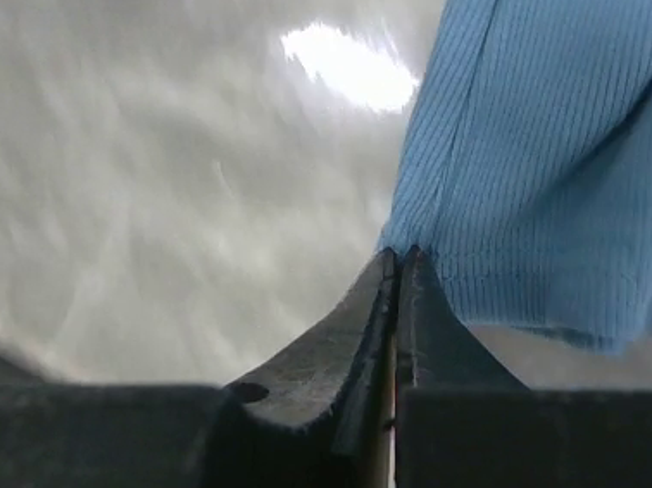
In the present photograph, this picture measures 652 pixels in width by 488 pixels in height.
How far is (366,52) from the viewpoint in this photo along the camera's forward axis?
143 millimetres

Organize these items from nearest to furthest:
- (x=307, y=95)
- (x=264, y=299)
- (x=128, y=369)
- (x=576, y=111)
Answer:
(x=576, y=111) < (x=307, y=95) < (x=264, y=299) < (x=128, y=369)

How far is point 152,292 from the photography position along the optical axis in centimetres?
18.3

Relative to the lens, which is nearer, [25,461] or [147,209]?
[25,461]

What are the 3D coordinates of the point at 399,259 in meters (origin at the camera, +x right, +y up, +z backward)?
(0.015, -0.003, -0.142)

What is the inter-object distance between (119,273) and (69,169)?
2.9 cm

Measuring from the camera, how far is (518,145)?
0.134m

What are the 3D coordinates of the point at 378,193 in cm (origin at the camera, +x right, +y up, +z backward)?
(1.2, 1.1, -15.4)

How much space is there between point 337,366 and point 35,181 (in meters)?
0.123

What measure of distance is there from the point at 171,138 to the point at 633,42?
10.5cm

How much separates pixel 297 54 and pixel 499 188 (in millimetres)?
53

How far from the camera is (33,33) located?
165mm

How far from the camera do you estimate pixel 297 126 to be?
6.05 inches

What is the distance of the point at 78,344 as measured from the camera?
0.645ft

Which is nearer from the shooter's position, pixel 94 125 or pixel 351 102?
pixel 351 102

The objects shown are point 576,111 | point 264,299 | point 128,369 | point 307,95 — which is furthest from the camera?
point 128,369

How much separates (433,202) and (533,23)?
4.2 cm

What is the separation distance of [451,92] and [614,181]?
3.8 cm

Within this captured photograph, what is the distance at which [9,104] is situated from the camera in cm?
17.4

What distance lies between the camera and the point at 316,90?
149 millimetres

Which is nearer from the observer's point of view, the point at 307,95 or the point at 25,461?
the point at 25,461

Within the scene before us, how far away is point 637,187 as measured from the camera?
127mm

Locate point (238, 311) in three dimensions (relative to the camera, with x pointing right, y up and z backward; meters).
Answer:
(-0.021, -0.016, -0.177)
